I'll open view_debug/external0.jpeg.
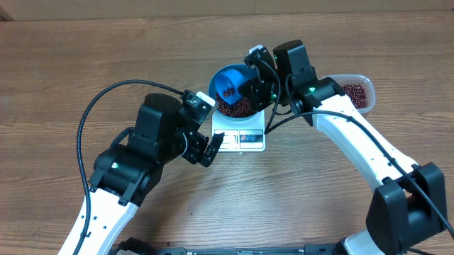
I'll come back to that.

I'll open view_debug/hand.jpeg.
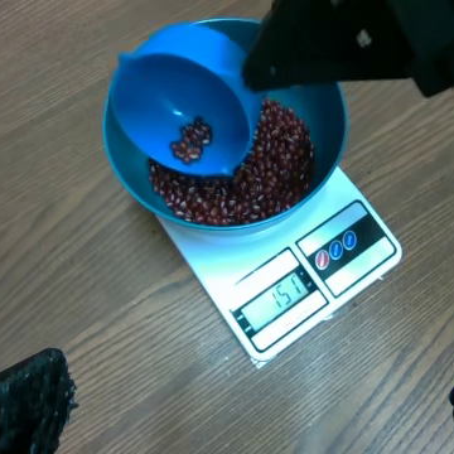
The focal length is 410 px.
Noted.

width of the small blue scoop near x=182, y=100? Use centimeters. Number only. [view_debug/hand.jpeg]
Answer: 7.9
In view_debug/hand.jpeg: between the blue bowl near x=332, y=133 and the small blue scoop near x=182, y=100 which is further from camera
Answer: blue bowl
